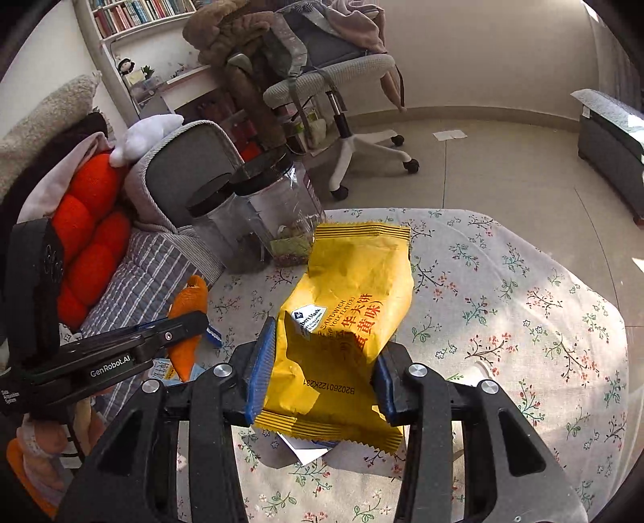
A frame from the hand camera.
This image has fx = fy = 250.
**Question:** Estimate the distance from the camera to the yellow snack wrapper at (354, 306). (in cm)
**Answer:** Measured from the camera, the yellow snack wrapper at (354, 306) is 10.3cm away.

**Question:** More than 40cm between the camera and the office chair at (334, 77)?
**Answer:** Yes

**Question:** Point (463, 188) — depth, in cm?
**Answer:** The range from the camera to point (463, 188) is 76.5cm.

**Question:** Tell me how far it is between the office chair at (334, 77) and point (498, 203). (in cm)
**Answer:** The direct distance between the office chair at (334, 77) and point (498, 203) works out to 66.5cm.

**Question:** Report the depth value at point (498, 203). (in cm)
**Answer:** Measured from the camera, point (498, 203) is 65.8cm away.

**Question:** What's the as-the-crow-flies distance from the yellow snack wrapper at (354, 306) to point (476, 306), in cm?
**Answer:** A straight line from the yellow snack wrapper at (354, 306) to point (476, 306) would be 21.1cm long.

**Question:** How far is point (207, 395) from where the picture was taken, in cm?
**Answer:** The z-distance from the camera to point (207, 395) is 6.3cm.

